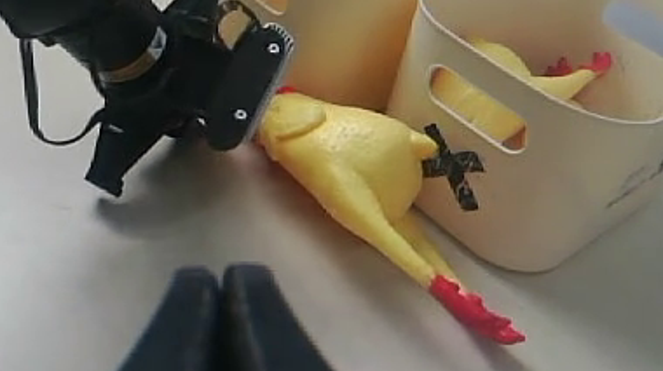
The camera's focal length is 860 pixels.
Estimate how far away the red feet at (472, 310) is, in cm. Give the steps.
Actual size ≈ 6.0 cm
Edge pixels: (433, 280), (514, 344)
Size in pixels = sqrt((514 - 433)^2 + (344 - 280)^2) = 103 px
Distance = focal length * actual size / size in pixels = 860 * 6.0 / 103 = 50.1 cm
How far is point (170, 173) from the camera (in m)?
0.61
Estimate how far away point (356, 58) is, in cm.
62.9
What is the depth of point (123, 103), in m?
0.51
